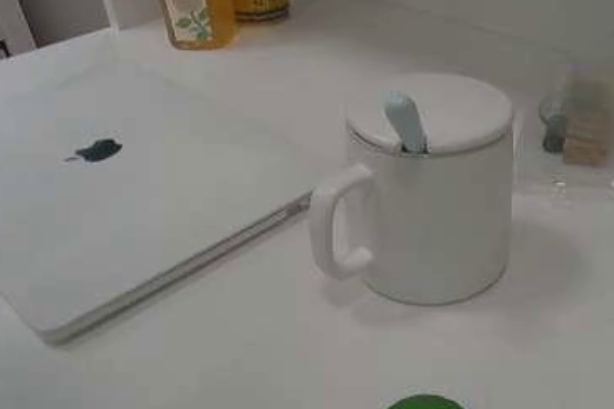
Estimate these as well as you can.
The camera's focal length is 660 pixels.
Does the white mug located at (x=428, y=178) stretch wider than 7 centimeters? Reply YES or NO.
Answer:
YES
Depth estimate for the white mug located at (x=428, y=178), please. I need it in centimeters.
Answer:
31.1
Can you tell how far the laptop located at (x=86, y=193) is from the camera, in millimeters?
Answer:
439
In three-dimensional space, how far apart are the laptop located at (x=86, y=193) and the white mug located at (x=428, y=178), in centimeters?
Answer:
25.8
